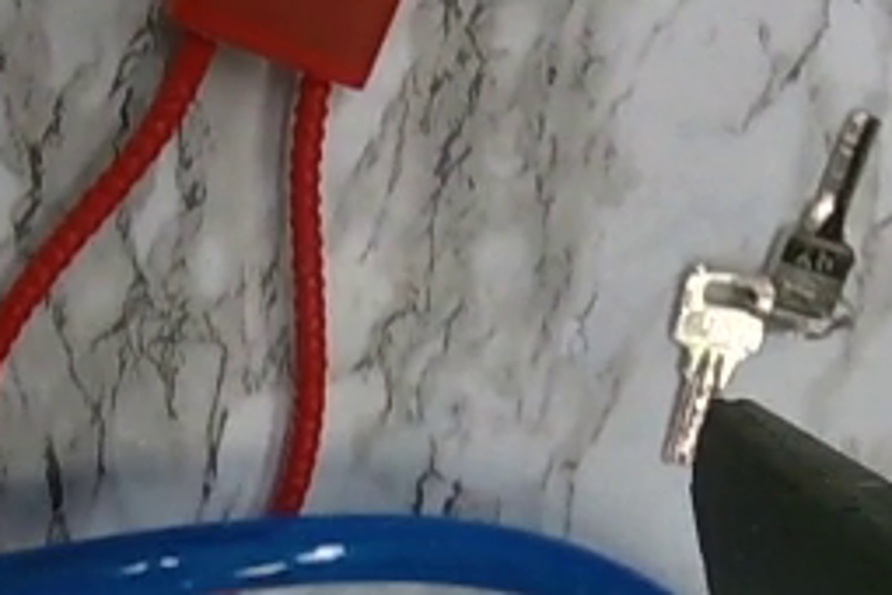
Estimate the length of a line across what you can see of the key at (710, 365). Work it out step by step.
True size ≈ 3.8 cm
Opposite edges: (686, 463), (733, 273)
Apparent size = sqrt((733 - 686)^2 + (463 - 273)^2) = 196 px
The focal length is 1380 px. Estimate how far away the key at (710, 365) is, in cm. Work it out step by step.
Distance = focal length * true size / apparent size = 1380 * 3.8 / 196 = 26.8 cm
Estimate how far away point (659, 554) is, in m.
0.276
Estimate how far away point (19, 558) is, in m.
0.222
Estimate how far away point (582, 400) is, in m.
0.262
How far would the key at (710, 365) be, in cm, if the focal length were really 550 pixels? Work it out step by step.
Distance = focal length * true size / apparent size = 550 * 3.8 / 196 = 10.7 cm
